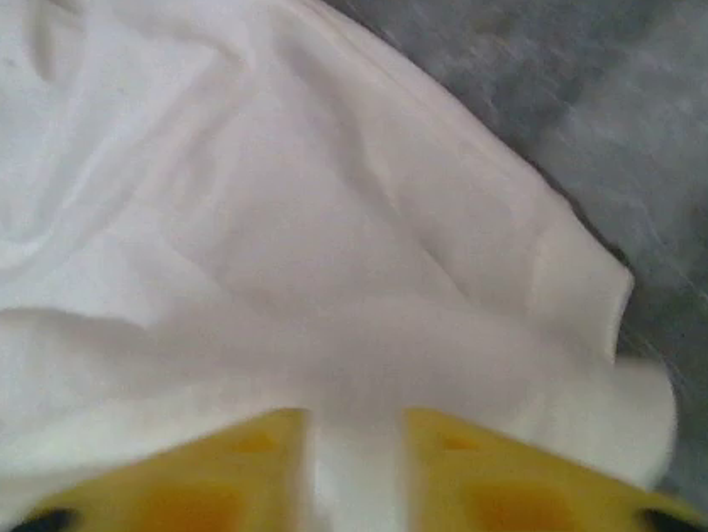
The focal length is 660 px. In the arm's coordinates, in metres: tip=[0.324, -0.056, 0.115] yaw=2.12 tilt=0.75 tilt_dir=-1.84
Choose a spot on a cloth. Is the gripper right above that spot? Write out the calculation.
Cloth: at (187, 207)
Where the gripper would land: (528, 355)
Offset right in the picture ≈ -0.111 m
Offset up in the picture ≈ 0.037 m
Picture right, in the arm's axes = (cos(yaw), sin(yaw)) = (cos(2.12), sin(2.12)) = (-0.522, 0.853)
Picture up, in the arm's axes = (-sin(yaw), cos(yaw)) = (-0.853, -0.522)
Move = offset right × picture right + offset up × picture up = -0.111 × (-0.522, 0.853) + 0.037 × (-0.853, -0.522) = (0.026, -0.114) m
Target = tip + move = (0.324, -0.056) + (0.026, -0.114) = (0.350, -0.170) m
Distance to move = √(0.026² + (-0.114)²) = 0.117 m
Lined up (within 0.02 m)? 0.117 ≥ 0.02, so no
